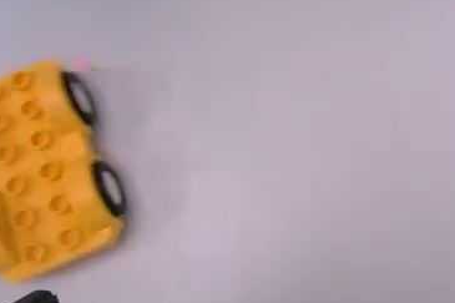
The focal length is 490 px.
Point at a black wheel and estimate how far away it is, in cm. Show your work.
Position in the image: (106, 180)
Endpoints: (96, 160), (123, 214)
Size in pixels = √((123 - 96)² + (214 - 160)²) = 60 px
Actual size ≈ 2.7 cm
Depth = focal length · actual size / size in pixels = 490 · 2.7 / 60 = 22.1 cm
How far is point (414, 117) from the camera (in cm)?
24.1
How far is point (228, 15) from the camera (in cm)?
25.9
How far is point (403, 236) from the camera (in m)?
0.225
